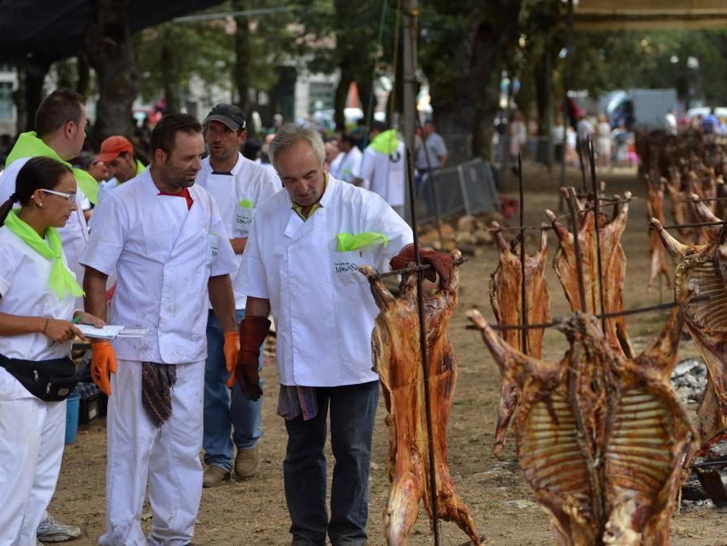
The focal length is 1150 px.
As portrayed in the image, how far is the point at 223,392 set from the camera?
7229 millimetres

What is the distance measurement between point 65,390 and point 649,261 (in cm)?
1450

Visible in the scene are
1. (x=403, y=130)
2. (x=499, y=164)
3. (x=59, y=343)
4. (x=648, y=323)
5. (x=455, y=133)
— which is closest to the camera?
(x=59, y=343)

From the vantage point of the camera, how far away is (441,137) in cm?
2323

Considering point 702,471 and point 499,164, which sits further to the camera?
point 499,164

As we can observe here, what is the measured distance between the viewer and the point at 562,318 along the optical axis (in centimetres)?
393

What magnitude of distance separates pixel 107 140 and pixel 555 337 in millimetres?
6089

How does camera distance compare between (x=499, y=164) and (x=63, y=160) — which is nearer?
(x=63, y=160)

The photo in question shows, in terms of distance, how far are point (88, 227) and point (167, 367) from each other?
163 cm

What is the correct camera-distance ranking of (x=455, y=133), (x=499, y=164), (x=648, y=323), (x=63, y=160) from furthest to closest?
1. (x=499, y=164)
2. (x=455, y=133)
3. (x=648, y=323)
4. (x=63, y=160)

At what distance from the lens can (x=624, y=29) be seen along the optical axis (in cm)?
2490

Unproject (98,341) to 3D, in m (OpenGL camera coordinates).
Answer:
(-1.25, -0.32, -5.45)

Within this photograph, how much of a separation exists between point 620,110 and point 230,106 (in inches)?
2323

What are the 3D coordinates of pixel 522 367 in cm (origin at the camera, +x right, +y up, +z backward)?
(56, -33, -401)

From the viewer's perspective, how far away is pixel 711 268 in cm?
576

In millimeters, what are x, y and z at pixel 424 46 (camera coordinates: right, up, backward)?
(1342, 5024, -25543)

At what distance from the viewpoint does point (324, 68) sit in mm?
33535

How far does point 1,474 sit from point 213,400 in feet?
7.33

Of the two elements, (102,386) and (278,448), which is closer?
(102,386)

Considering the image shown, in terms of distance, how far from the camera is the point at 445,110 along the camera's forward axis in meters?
25.0

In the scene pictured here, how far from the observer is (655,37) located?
5602cm

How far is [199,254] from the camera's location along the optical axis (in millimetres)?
5843

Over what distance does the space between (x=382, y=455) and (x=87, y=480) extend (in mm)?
1990
